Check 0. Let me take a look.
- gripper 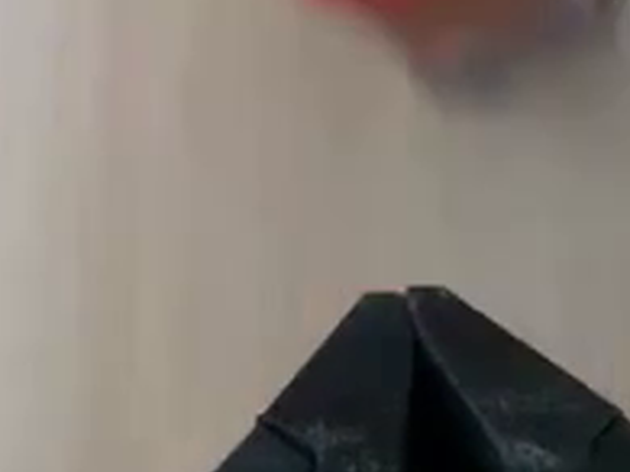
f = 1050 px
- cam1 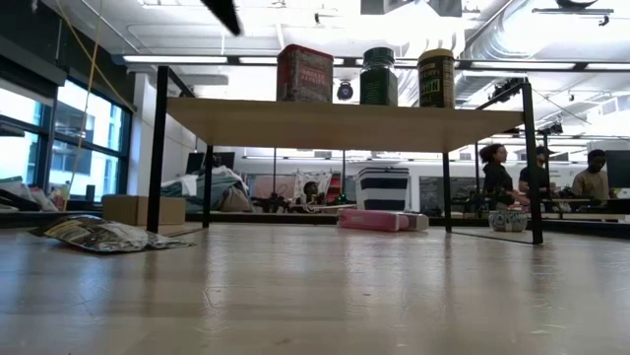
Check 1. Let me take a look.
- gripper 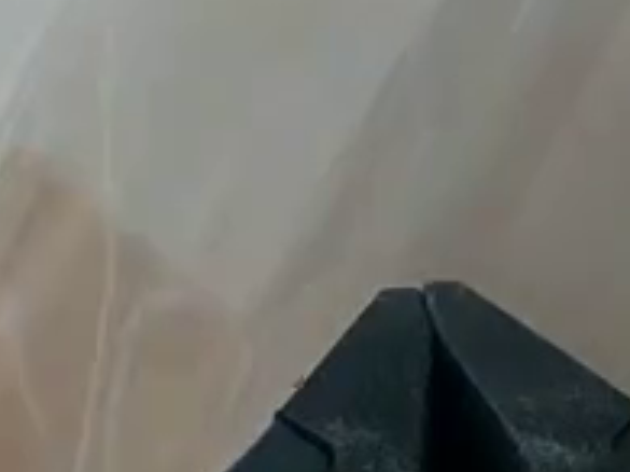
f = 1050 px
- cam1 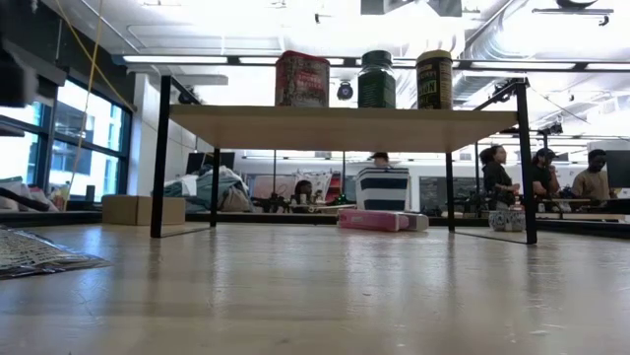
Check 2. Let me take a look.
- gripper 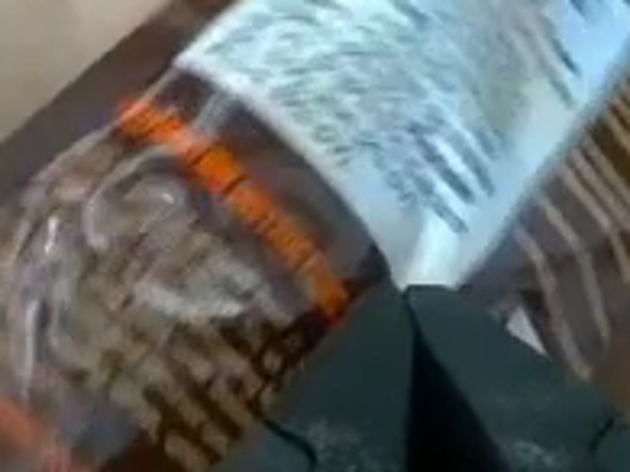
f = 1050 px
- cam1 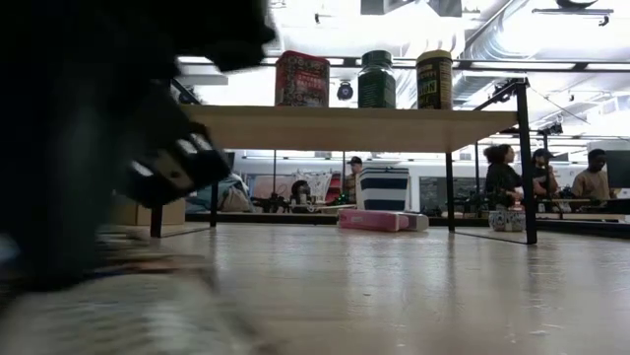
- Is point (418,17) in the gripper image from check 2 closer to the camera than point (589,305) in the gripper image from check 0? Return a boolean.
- true
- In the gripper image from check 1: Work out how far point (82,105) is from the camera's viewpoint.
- 0.140 m
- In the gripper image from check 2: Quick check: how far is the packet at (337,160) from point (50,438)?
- 0.038 m
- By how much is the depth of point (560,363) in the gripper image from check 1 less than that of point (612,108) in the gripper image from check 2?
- 0.037 m
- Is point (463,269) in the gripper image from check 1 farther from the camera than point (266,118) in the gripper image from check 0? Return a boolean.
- false
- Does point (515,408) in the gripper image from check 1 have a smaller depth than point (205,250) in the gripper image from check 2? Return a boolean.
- true
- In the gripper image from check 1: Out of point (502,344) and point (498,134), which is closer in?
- point (502,344)
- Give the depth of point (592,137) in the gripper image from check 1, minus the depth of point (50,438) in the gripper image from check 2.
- 0.021 m
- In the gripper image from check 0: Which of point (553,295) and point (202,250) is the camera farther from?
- point (553,295)
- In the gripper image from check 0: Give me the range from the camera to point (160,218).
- 0.228 m
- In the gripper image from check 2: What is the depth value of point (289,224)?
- 0.104 m
